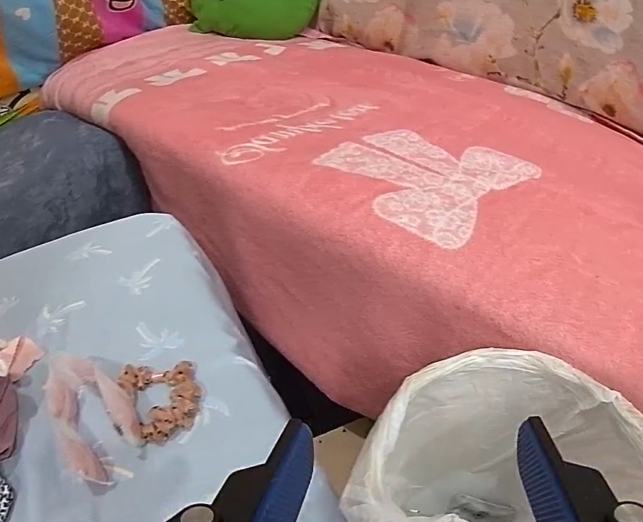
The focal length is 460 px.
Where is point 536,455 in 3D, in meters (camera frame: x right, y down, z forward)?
(0.051, 0.047, 0.095)

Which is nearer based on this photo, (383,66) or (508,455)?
(508,455)

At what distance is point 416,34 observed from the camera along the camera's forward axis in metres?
1.004

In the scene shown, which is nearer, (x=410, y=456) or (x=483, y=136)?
(x=410, y=456)

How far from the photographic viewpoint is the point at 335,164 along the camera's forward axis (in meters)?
0.529

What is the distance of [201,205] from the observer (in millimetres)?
600

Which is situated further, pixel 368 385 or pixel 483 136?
pixel 483 136

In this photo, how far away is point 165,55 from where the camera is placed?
925 millimetres

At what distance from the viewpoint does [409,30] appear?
1.015 metres

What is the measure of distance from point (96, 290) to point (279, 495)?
394mm

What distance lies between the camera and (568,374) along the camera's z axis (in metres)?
0.332

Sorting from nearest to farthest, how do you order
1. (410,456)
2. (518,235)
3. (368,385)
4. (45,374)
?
(45,374)
(410,456)
(518,235)
(368,385)

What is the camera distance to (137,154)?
693mm

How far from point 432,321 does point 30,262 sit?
446mm

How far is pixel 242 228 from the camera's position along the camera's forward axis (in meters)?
0.551

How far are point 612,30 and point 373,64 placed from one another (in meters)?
0.503

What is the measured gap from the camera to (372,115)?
2.223ft

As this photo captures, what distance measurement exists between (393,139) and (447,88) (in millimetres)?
289

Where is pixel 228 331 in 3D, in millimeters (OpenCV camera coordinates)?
(-82, 59, 391)

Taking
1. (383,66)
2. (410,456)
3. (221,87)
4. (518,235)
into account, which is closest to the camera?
(410,456)

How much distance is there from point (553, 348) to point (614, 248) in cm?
19.1

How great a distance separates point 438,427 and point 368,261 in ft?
0.553

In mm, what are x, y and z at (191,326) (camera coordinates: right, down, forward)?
(-116, 54, 389)
